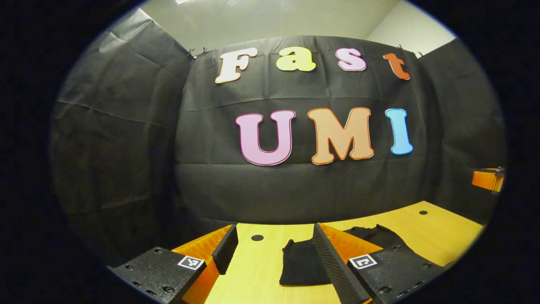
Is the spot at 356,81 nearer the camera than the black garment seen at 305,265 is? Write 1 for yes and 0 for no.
0

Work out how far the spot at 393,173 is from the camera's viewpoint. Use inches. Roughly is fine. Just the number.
23

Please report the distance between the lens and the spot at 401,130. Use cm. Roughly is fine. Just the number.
58

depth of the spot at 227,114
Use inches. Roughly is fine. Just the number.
31

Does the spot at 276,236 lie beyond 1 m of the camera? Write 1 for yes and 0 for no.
0

